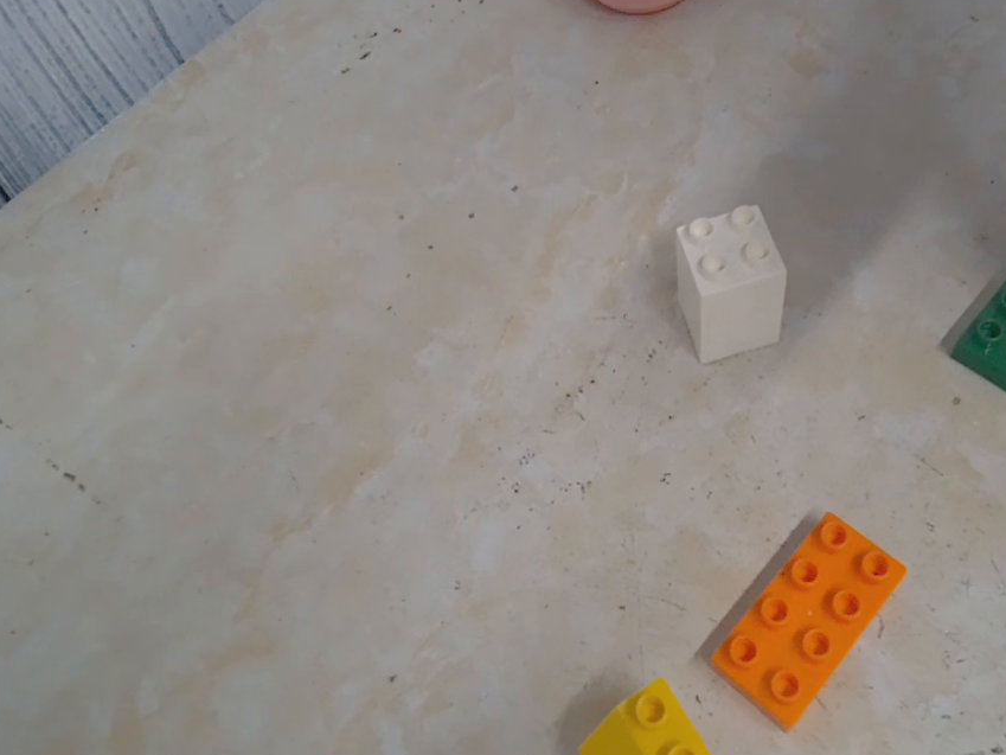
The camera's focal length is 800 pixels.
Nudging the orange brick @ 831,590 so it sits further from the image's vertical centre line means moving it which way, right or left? right
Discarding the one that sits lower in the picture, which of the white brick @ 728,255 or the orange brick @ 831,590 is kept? the white brick
